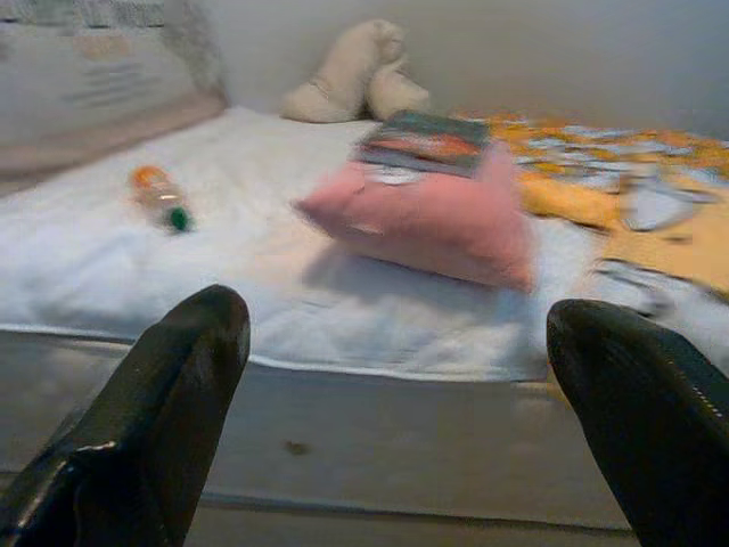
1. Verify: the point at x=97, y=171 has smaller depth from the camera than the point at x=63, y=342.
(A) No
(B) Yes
(A) No
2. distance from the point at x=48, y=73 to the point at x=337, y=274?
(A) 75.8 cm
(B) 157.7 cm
(A) 75.8 cm
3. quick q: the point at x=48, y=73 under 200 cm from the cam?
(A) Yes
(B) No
(A) Yes
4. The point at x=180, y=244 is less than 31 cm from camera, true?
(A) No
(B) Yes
(A) No
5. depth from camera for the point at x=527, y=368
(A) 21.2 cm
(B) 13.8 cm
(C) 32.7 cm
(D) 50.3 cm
(D) 50.3 cm
